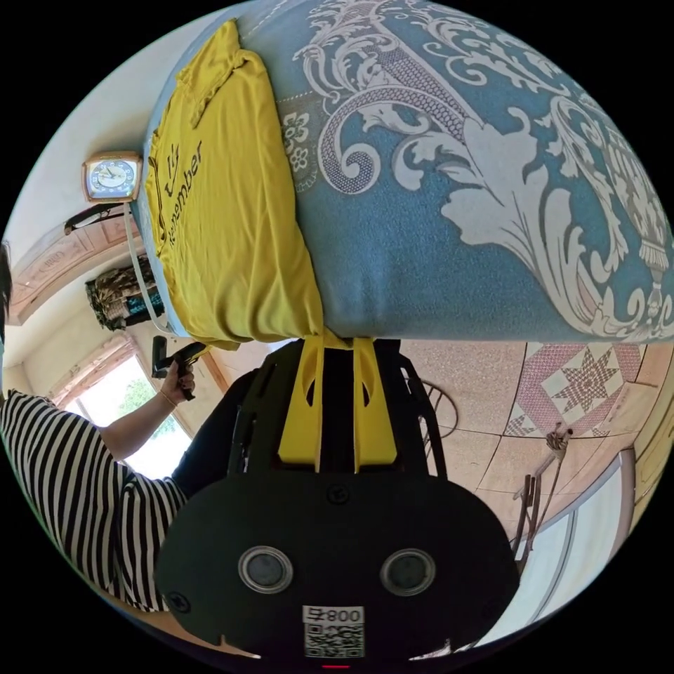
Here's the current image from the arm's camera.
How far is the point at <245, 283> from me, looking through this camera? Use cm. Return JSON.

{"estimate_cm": 20.7}

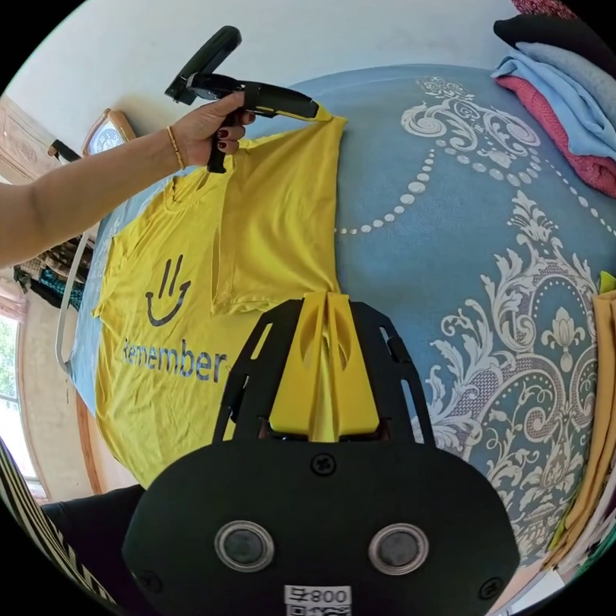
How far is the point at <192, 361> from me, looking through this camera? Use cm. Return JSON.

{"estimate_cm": 28.4}

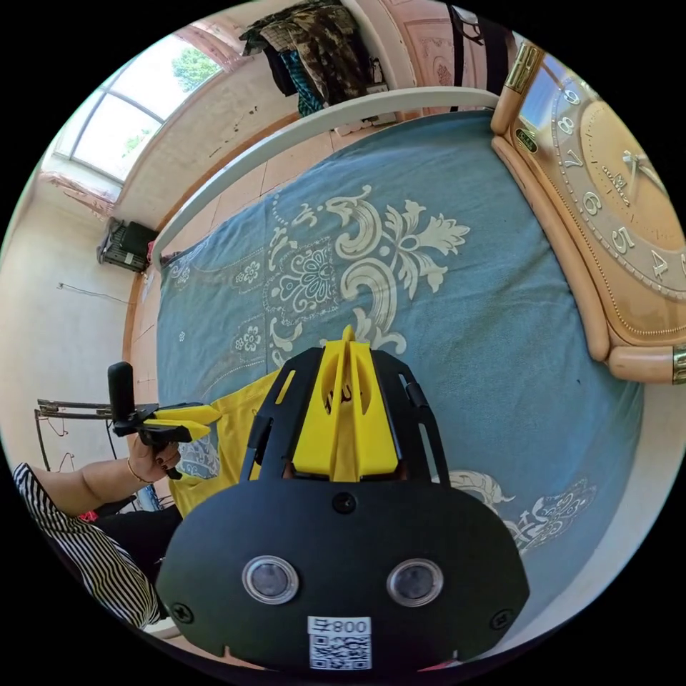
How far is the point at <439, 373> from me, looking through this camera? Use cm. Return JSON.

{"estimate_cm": 19.9}

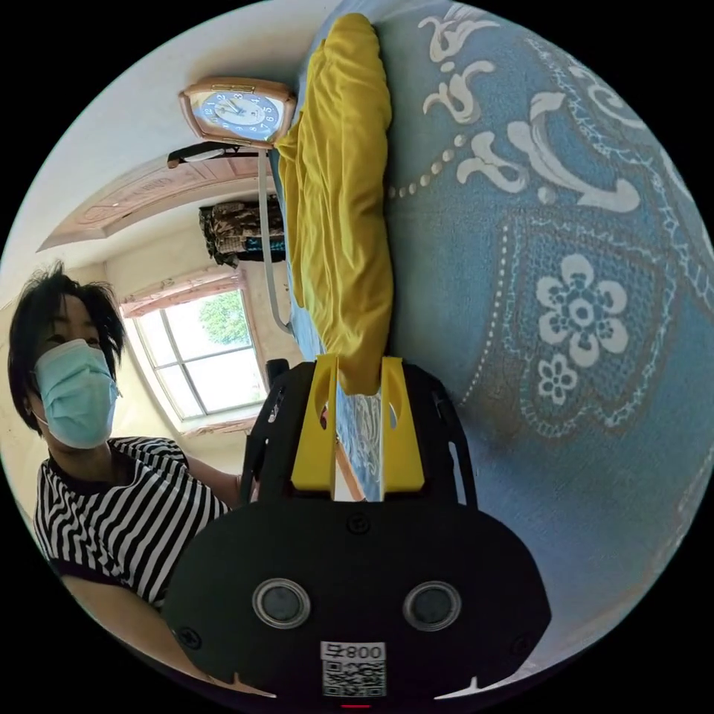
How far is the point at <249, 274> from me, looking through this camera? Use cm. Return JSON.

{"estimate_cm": 264.2}

